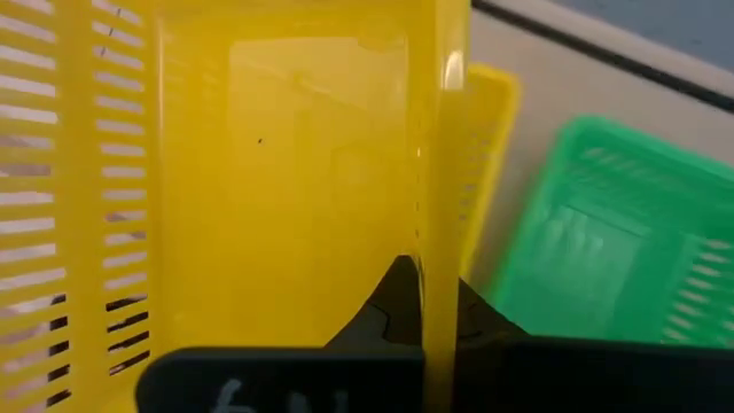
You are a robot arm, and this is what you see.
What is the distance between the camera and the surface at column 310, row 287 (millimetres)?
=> Looks like 154 millimetres.
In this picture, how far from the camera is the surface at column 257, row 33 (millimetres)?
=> Approximately 152 millimetres.
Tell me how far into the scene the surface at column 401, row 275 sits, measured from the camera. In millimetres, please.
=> That's 88 millimetres.
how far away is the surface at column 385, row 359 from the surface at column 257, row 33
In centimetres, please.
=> I get 15.3 centimetres.
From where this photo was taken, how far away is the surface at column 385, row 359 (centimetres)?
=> Maybe 3.4 centimetres.
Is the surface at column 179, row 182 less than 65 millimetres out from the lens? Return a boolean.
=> false
